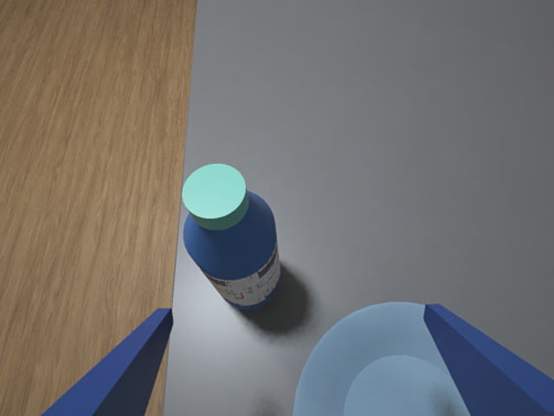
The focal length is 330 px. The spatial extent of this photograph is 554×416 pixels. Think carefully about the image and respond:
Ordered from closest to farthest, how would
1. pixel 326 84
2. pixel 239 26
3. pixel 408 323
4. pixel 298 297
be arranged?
pixel 408 323, pixel 298 297, pixel 326 84, pixel 239 26

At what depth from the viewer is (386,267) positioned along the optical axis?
0.281 meters

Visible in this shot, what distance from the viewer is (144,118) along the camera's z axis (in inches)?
63.92

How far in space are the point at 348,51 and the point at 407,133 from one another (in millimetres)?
139

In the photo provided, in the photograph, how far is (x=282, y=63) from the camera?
0.404 meters

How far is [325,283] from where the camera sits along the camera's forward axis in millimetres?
276

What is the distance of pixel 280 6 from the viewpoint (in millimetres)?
458

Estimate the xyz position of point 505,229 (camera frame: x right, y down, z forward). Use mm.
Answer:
(199, 19, 293)

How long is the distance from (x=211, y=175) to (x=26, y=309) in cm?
141.7

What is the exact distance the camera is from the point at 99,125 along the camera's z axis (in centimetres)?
161.5

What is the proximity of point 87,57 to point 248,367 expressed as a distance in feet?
6.988

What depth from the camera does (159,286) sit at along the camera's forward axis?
4.033 feet

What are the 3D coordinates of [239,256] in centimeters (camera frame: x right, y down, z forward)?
(-2.0, 2.6, 17.8)

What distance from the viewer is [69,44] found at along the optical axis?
1.915 m

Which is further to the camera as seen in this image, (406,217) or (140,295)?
(140,295)

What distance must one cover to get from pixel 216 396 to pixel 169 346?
52 mm

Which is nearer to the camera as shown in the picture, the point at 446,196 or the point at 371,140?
the point at 446,196
